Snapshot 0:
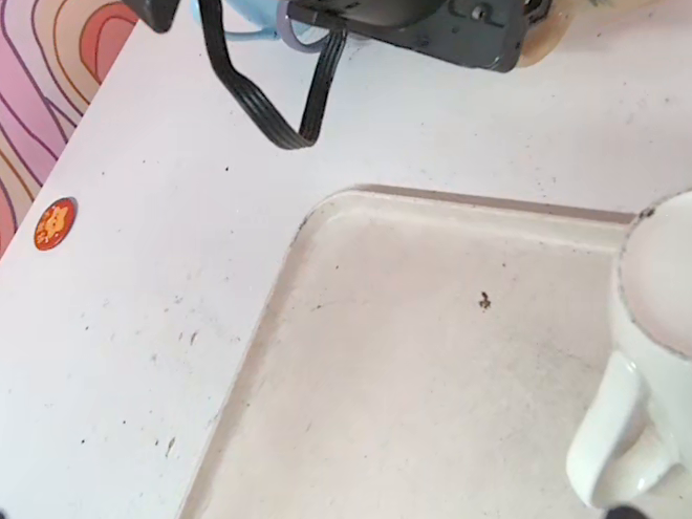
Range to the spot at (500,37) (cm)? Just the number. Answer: 23.2
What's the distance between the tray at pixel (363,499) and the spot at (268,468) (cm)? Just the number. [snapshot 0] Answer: 6.0
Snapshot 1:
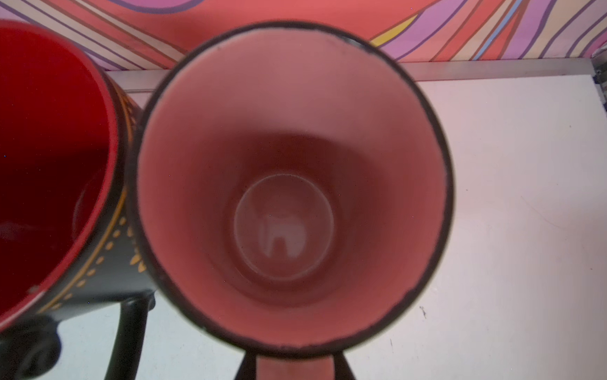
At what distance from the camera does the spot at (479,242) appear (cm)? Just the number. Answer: 19.4
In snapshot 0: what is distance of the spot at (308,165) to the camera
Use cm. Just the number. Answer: 47.4
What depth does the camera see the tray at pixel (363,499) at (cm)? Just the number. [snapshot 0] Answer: 35.4
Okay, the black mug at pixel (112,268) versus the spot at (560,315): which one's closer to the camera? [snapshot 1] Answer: black mug at pixel (112,268)
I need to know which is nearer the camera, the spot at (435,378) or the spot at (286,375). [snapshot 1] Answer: spot at (286,375)
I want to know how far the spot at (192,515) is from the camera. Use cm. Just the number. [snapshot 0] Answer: 40.2
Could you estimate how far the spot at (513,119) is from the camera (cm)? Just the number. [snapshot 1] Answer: 22.2
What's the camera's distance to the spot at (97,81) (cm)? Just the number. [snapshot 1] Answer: 7.7
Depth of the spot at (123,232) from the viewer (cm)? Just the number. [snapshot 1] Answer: 7.8
